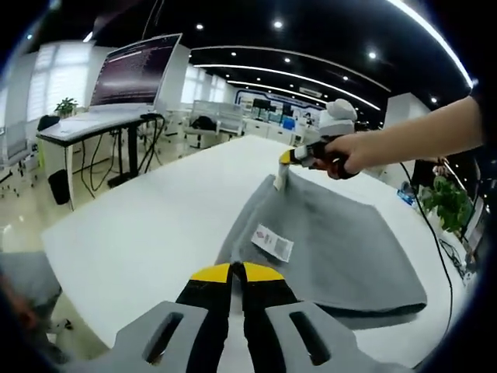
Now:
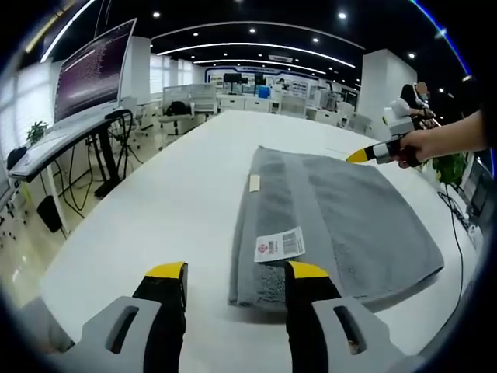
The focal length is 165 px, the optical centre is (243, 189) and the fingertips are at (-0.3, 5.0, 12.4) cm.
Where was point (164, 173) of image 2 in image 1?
[181, 177]
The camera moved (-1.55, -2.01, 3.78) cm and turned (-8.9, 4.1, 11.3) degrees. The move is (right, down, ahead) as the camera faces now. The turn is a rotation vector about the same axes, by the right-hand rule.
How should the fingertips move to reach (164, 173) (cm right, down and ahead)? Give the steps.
Same point in image 1: (181, 177)
Lens distortion: too large to triangulate
Depth by eye ≈ 27.8 cm
Right of the camera ≈ -14.6 cm
Down from the camera ≈ -2.8 cm
Offset = (right, down, depth) − fingertips = (-14.6, -2.8, 27.8) − (-0.3, 5.0, 12.4) = (-14.3, -7.8, 15.4) cm
Between the fingers? no
